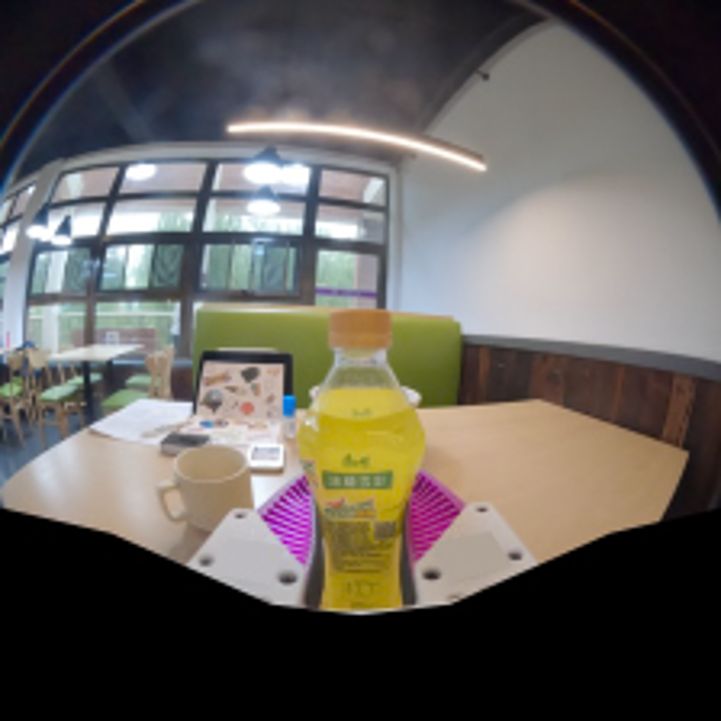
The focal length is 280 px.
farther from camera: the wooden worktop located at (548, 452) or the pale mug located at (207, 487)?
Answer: the wooden worktop
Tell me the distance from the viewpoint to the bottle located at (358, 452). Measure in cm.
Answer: 9.8 cm
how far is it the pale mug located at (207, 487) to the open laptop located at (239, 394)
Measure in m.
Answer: 0.395 m
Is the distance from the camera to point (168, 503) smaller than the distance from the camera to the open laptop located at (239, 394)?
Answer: yep
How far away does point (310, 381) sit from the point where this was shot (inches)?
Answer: 48.5 in
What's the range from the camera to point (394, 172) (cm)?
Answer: 281.2 cm
